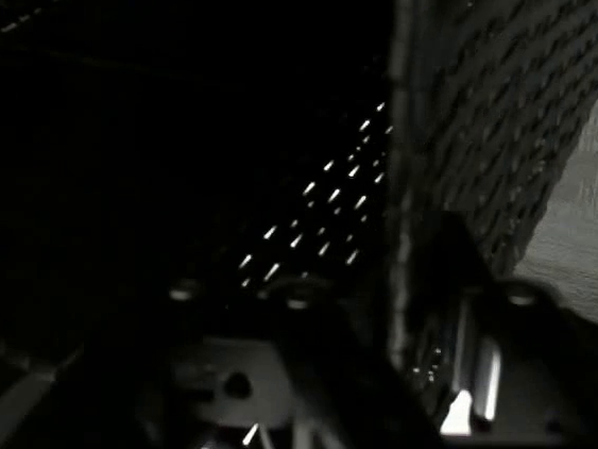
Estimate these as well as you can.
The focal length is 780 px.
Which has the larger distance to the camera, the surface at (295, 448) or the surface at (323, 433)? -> The surface at (295, 448).
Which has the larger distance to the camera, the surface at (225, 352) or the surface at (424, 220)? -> The surface at (424, 220).
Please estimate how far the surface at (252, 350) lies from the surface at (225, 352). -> 0.4 centimeters.
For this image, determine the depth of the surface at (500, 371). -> 12.1 centimeters.
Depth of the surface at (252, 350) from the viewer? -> 11.4 centimeters.
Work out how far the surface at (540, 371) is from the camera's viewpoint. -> 10.7 centimeters.
